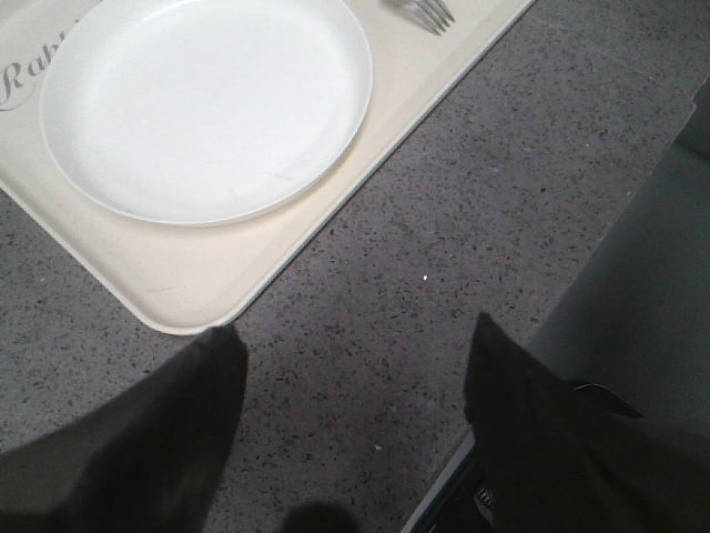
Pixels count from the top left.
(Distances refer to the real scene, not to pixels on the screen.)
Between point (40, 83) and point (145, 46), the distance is 6.6 cm.
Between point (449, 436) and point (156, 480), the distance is 18.3 cm.
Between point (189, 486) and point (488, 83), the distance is 28.7 cm.
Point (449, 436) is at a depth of 24.3 cm.
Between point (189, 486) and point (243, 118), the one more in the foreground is point (189, 486).
